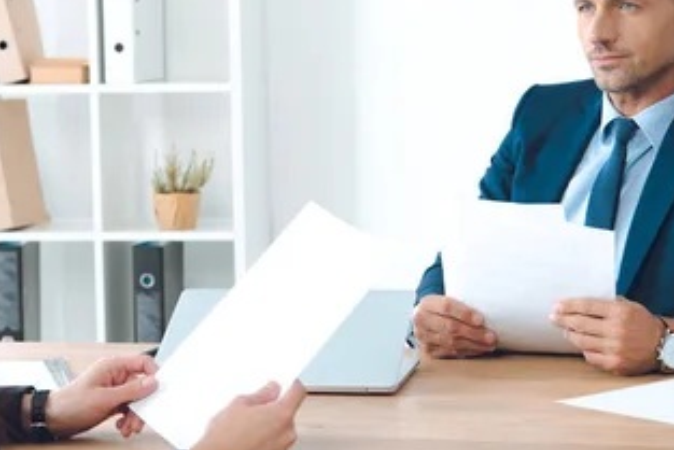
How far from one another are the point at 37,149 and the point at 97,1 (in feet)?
1.81

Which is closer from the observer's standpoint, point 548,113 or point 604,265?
point 604,265

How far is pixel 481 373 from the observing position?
7.10 feet

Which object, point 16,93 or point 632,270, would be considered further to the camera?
point 16,93

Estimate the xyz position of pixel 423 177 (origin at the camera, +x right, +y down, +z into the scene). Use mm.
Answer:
(230, -127, 4560)

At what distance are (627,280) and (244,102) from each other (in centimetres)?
200

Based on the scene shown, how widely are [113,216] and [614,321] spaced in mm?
2760

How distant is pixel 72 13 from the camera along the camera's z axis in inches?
185

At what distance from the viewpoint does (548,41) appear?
4.42 metres

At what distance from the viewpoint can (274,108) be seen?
4624mm

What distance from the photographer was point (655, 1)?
8.75 feet

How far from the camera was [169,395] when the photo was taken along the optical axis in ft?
6.01

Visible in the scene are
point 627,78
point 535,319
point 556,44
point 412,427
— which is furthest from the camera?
point 556,44

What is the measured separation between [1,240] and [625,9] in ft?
7.67

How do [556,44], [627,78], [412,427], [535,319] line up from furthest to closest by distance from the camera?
[556,44] > [627,78] > [535,319] > [412,427]

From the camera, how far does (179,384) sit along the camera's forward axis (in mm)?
1837

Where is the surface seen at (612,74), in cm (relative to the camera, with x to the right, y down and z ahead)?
(43, -23, 264)

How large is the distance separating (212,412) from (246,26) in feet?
8.96

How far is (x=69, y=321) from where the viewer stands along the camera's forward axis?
483 centimetres

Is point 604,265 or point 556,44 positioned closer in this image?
point 604,265

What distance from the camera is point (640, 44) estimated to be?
2.64 metres

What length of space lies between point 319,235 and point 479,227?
0.40 m

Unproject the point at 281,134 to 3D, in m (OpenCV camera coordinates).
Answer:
(-0.15, -0.25, 4.63)
